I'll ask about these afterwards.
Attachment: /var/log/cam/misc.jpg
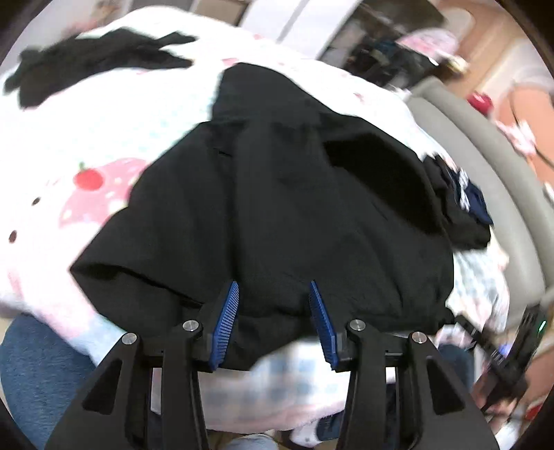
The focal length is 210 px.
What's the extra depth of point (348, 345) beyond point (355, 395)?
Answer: Roughly 2.4 centimetres
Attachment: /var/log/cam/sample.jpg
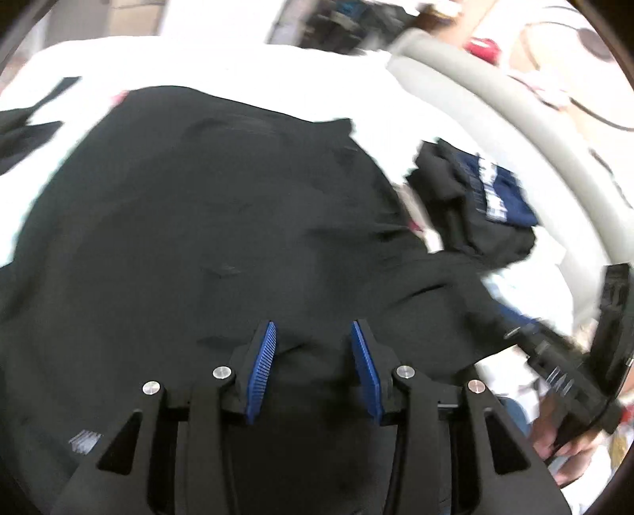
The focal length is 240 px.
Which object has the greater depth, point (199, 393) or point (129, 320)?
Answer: Point (129, 320)
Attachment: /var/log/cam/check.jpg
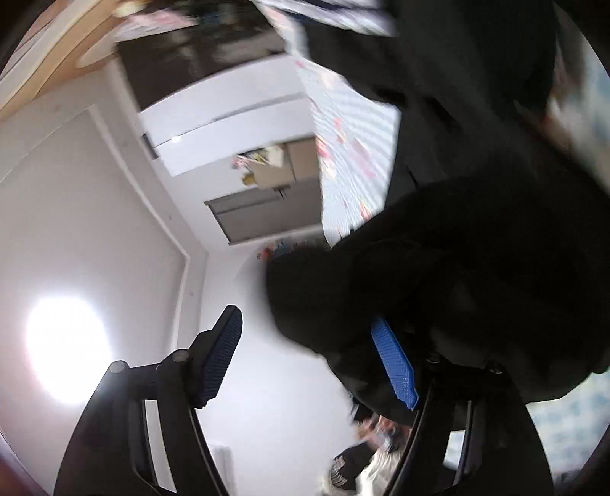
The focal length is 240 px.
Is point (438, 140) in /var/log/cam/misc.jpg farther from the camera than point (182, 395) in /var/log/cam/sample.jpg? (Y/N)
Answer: Y
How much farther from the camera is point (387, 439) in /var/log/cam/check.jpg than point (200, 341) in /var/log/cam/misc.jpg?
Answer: 23.1 centimetres
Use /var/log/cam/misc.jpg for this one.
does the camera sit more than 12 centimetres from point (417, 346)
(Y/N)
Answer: N
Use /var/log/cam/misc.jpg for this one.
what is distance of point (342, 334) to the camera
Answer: Roughly 7.0 centimetres
